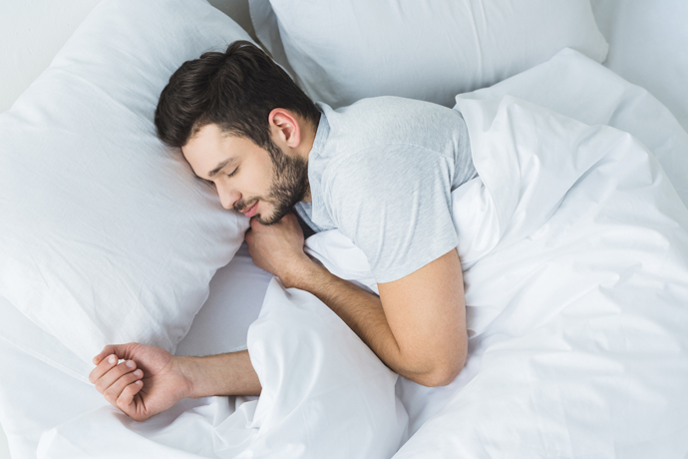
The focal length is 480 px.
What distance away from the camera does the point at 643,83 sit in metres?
1.30

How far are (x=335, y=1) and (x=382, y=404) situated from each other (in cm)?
83

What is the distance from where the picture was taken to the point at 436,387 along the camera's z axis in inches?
37.5

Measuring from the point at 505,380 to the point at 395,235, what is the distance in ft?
0.95

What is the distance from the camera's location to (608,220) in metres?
0.83

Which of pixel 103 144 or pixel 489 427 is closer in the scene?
pixel 489 427

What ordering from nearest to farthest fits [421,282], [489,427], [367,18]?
1. [489,427]
2. [421,282]
3. [367,18]

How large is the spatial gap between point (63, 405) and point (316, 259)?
22.3 inches

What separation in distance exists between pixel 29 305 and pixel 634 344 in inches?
36.7

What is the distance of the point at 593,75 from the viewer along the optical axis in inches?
44.6

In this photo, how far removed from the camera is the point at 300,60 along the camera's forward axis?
46.0 inches

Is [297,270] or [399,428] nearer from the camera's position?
[399,428]

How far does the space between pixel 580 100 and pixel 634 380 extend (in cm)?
69

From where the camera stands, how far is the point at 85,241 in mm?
765

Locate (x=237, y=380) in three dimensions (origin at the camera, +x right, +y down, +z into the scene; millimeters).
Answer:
(-194, 276, 869)

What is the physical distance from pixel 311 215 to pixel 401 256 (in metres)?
0.33

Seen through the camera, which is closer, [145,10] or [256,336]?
[256,336]

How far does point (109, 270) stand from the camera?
77cm

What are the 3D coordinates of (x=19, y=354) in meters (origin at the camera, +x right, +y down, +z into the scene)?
(-0.55, 0.21, 0.80)

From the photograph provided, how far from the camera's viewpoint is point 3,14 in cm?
86

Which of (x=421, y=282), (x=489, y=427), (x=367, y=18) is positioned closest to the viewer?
(x=489, y=427)

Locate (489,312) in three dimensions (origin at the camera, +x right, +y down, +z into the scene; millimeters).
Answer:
(276, 158, 903)

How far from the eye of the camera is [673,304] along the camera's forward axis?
2.45ft
